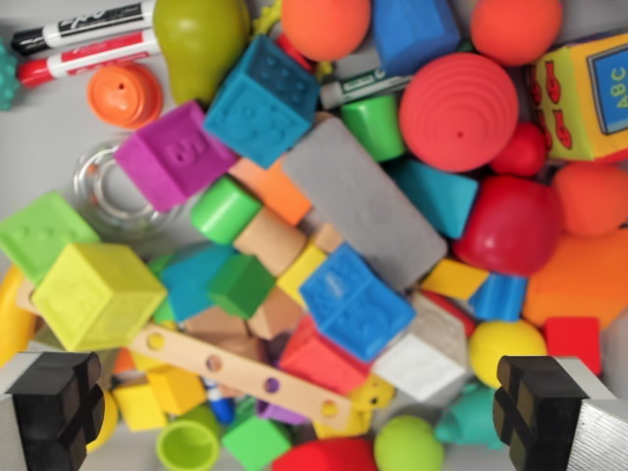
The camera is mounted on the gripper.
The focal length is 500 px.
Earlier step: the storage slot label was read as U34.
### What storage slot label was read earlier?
U34

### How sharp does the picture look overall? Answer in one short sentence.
The picture looks somewhat soft and blurry overall.

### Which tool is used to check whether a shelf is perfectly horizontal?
A spirit level

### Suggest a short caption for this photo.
Colourful toys and blocks below a gripper

### Please tell me the depth of the yellow-green soft cube at (96,294) as seen from the camera. [meters]
0.333

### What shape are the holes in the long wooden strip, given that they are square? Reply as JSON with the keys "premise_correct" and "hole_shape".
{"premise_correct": false, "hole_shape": "round"}

